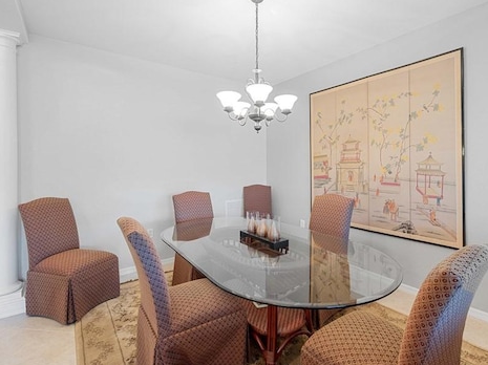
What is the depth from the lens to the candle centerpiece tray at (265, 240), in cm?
231.3
